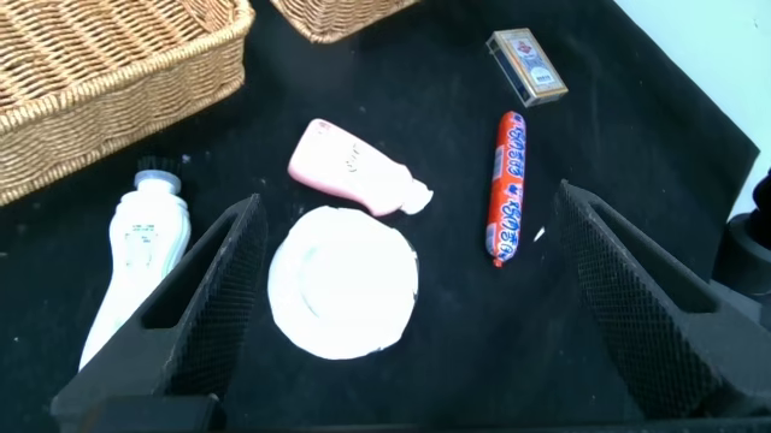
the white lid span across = 0.099 m.
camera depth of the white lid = 0.256 m.
